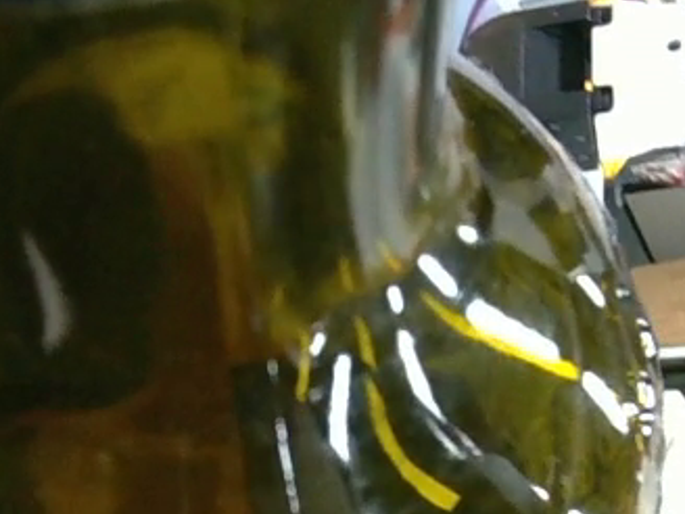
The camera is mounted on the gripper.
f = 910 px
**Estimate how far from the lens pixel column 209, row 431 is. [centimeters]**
6 cm

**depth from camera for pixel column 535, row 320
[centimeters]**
8 cm

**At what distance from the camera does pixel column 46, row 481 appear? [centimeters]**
6 cm

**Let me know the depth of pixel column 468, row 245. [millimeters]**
73 mm

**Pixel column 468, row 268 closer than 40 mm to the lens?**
no

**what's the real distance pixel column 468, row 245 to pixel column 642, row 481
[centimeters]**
3 cm

